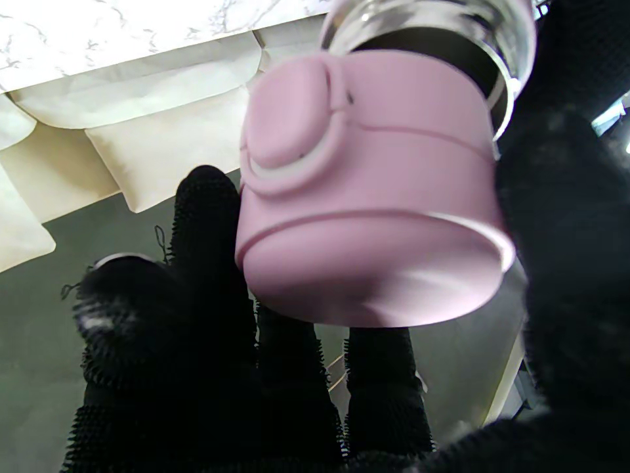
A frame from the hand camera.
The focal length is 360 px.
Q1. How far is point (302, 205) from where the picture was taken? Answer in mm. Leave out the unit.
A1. 75

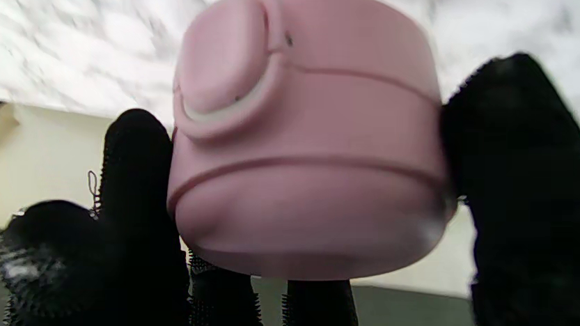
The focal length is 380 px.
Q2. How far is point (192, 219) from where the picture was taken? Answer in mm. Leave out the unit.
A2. 78

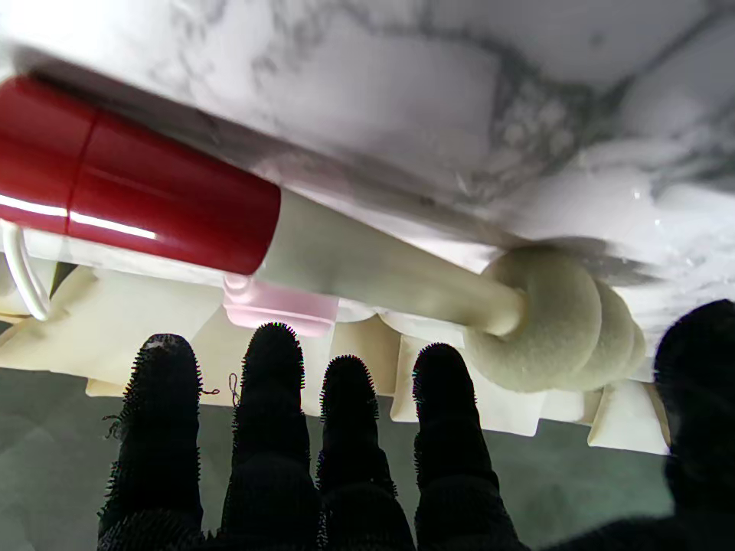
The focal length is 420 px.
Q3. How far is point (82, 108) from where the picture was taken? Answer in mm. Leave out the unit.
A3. 91

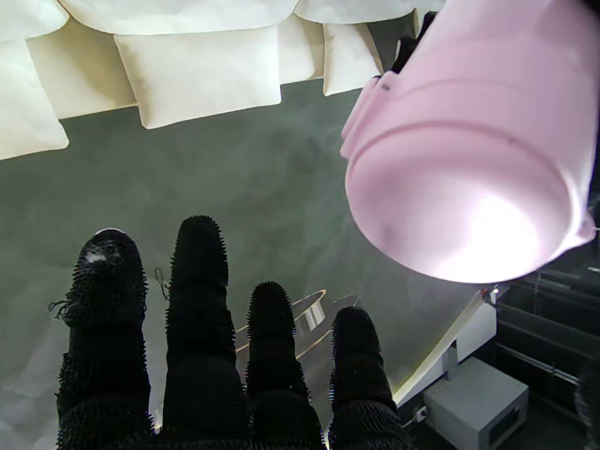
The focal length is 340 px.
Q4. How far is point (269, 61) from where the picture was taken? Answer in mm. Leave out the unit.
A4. 706

